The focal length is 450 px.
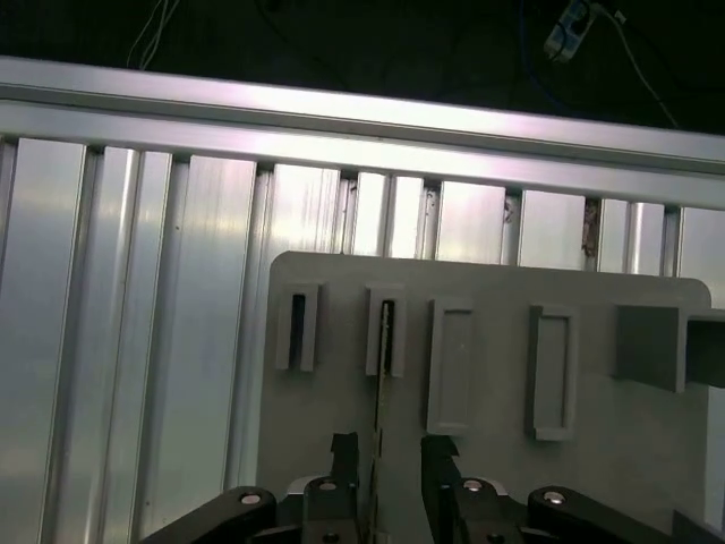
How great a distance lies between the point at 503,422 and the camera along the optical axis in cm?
20.3

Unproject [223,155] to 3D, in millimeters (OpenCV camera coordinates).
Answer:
(-65, -58, 213)

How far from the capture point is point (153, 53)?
3.444ft

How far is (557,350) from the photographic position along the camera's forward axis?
19.7cm

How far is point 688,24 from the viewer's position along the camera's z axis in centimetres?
108.9

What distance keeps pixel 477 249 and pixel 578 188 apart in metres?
0.06

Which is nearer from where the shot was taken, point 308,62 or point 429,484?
point 429,484

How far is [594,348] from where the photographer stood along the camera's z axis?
0.677 ft

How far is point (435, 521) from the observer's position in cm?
12.8

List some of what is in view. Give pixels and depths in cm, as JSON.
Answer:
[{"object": "grey fixture plate", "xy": [486, 294], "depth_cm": 20.5}]

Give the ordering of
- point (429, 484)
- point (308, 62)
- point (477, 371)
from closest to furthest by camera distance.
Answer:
point (429, 484), point (477, 371), point (308, 62)

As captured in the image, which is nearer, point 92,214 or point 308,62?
point 92,214

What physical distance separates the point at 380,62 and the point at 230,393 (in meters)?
1.02

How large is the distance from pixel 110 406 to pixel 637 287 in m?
0.25

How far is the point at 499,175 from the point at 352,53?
97.2 centimetres

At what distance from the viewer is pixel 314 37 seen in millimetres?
1056

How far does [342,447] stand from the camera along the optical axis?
0.15m

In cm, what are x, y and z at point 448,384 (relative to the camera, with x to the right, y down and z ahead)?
(3.8, 4.6, 19.4)
